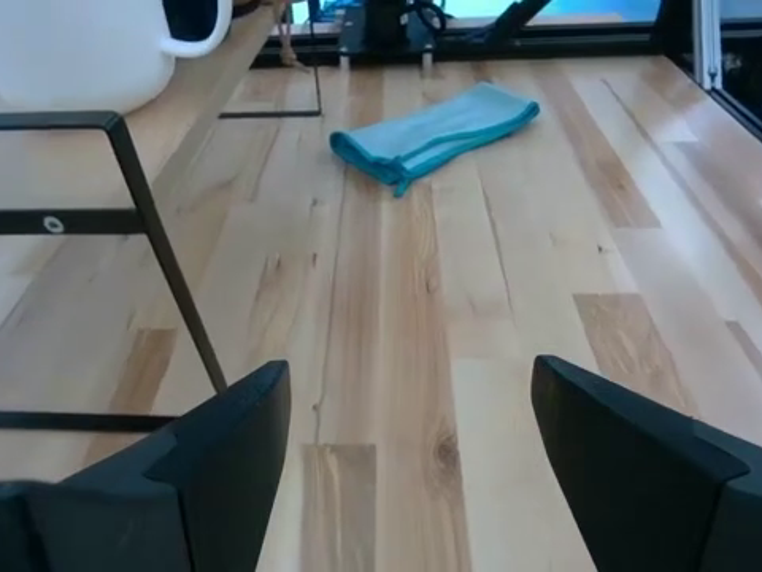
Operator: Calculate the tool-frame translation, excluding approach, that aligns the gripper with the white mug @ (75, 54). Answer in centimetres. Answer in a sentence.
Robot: To center the white mug @ (75, 54) on the tool axis, the gripper moves 12.7 centimetres to the left and 7.5 centimetres up.
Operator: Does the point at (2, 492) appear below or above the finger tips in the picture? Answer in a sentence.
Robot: In the picture, the point at (2, 492) is below the finger tips.
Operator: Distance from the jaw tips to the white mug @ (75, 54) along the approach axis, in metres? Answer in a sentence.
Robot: The approach depth from the fingertips to the white mug @ (75, 54) is about 0.131 metres.
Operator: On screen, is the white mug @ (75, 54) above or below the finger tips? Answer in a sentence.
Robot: In the image, the white mug @ (75, 54) is above the finger tips.
